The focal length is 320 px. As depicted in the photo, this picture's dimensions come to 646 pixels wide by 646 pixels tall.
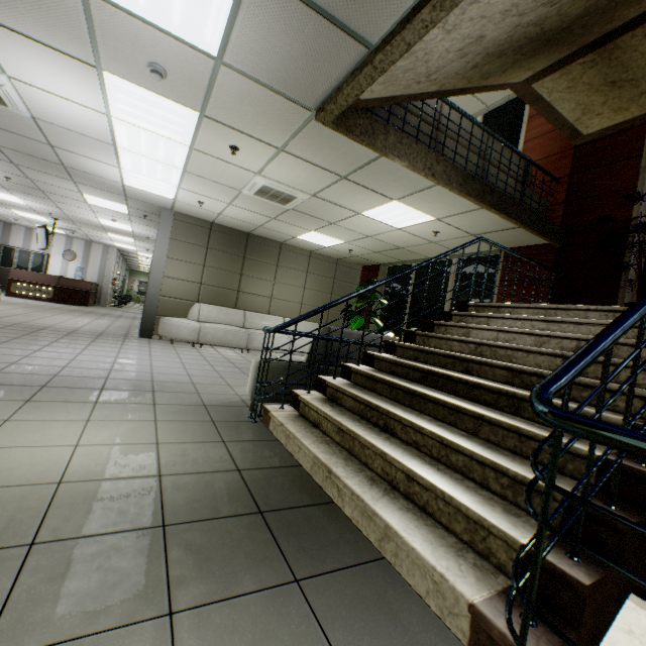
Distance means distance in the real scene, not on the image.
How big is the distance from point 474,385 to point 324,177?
371 cm

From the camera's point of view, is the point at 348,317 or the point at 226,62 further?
the point at 348,317

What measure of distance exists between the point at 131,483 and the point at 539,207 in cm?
713

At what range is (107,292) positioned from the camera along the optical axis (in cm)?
1761

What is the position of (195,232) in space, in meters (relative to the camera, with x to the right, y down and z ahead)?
(-3.34, -2.37, 8.46)

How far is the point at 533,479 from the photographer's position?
112 cm

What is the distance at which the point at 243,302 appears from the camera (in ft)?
30.2

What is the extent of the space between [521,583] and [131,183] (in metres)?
8.13

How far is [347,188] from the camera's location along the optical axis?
5.10 m

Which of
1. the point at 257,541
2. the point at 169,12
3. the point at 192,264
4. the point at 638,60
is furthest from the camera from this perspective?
the point at 192,264

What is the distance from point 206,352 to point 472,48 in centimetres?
685

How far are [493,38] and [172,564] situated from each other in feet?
14.8

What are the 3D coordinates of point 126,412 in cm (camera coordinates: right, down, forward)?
(-181, 82, 298)

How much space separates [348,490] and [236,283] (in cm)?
789

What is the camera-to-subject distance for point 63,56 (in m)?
3.20

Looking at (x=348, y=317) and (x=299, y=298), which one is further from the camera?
(x=299, y=298)

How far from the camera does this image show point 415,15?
6.98ft

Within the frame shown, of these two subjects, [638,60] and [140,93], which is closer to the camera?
[140,93]

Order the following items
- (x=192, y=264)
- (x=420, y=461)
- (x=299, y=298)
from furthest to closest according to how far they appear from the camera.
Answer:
1. (x=299, y=298)
2. (x=192, y=264)
3. (x=420, y=461)

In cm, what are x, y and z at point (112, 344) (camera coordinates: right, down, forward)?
(-415, 43, 638)

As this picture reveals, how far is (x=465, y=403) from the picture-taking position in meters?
2.48

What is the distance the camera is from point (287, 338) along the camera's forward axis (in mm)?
9000

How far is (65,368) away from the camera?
4.07 metres
